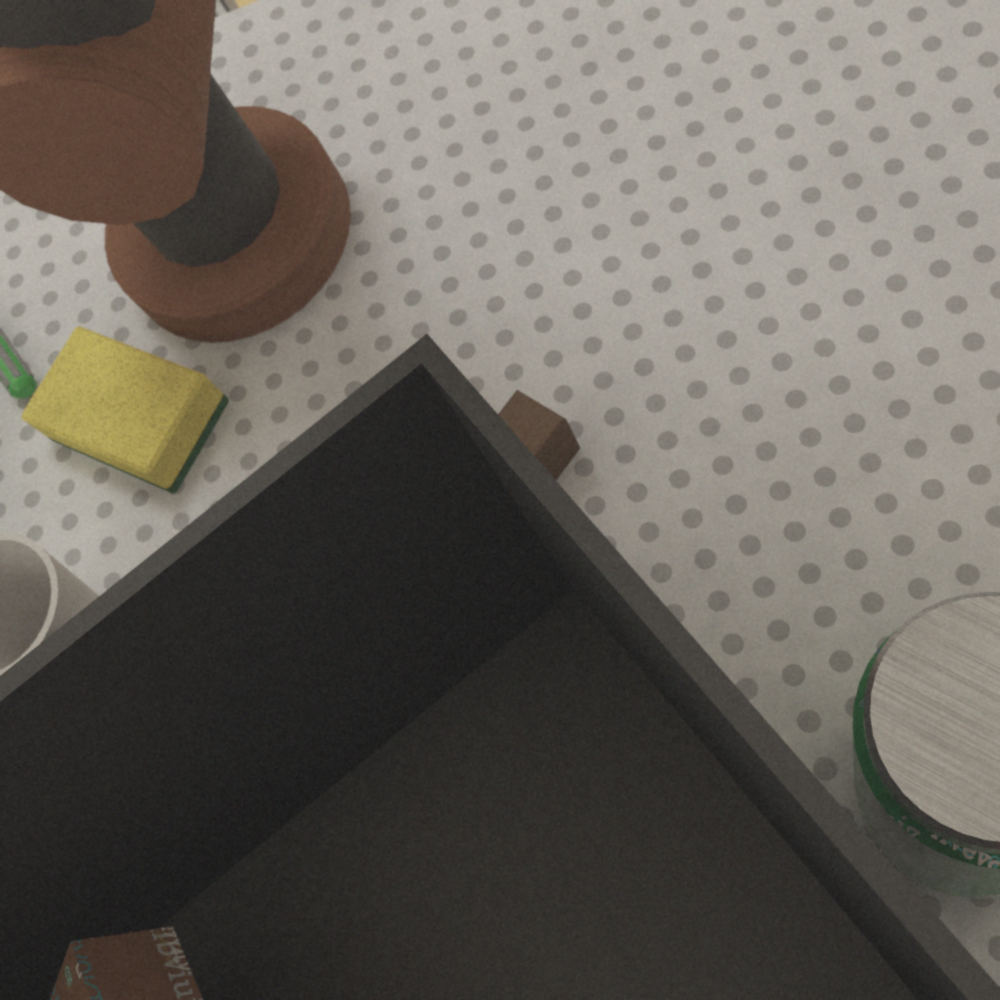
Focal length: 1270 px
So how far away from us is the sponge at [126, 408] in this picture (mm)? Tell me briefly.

I'd estimate 630 millimeters.

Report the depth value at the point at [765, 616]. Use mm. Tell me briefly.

Depth: 540 millimeters.

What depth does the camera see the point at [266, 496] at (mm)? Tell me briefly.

It's about 370 millimeters away.

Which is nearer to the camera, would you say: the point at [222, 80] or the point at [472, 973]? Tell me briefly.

Going with the point at [472, 973].

